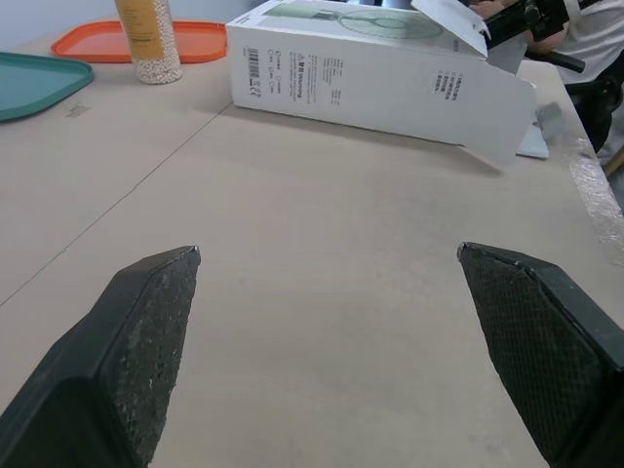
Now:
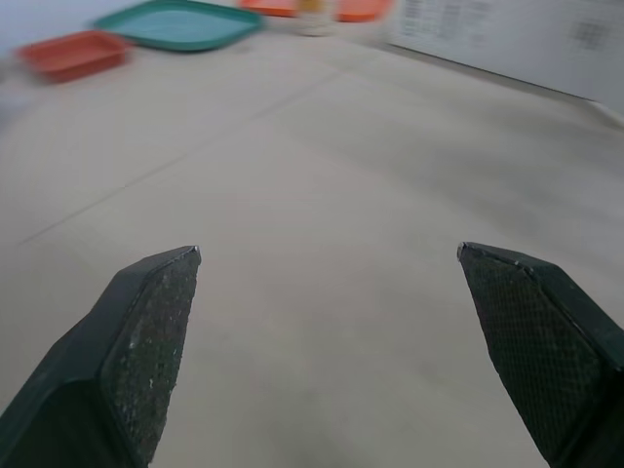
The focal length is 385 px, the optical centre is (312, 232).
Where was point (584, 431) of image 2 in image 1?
on the gripper
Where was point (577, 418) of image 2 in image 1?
on the gripper
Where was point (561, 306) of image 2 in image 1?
on the gripper
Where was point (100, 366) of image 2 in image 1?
on the gripper
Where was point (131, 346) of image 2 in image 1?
on the gripper
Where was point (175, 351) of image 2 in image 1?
on the gripper
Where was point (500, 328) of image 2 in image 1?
on the gripper
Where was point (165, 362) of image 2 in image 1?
on the gripper
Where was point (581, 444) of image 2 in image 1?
on the gripper
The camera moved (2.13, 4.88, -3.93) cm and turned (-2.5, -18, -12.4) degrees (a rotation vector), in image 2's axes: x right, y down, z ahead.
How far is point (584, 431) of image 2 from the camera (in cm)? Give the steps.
In image 1: it moves with the camera, so can't triangulate
Depth ≈ 6.0 cm
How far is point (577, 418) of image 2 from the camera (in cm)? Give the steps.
In image 1: it moves with the camera, so can't triangulate
Depth ≈ 6.1 cm
